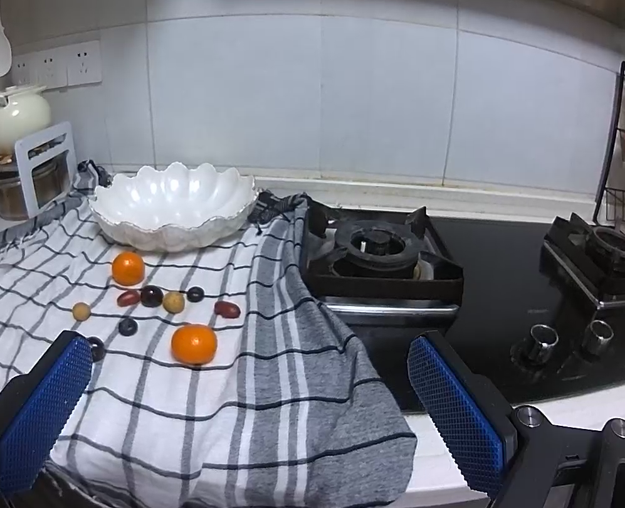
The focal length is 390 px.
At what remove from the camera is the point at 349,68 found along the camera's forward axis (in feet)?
2.094

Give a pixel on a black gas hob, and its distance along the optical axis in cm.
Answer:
[382, 257], 48.5 cm

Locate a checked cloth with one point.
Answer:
(244, 413)

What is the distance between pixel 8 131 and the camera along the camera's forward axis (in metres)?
0.526

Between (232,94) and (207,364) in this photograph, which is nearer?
(207,364)

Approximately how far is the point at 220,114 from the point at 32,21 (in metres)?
0.492

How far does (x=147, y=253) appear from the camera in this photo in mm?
543

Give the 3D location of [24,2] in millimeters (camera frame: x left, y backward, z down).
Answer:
(603, -523, -540)

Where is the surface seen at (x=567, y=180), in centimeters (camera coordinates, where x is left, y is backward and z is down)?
(-59.5, -73.8, -14.8)

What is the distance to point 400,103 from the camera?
2.199ft

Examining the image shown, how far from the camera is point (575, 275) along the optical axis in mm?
528

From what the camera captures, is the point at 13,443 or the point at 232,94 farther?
the point at 232,94

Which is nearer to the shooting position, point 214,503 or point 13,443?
point 13,443

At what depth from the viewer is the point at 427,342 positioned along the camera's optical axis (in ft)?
0.371

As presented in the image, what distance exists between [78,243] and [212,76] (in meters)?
0.387

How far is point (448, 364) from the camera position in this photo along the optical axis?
0.332 ft

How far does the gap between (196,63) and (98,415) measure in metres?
0.610

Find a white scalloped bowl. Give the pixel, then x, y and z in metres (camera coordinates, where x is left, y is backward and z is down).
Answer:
(175, 202), at (0.252, -0.677, -0.093)

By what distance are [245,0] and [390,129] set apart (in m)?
0.359

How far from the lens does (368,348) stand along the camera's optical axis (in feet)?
1.331
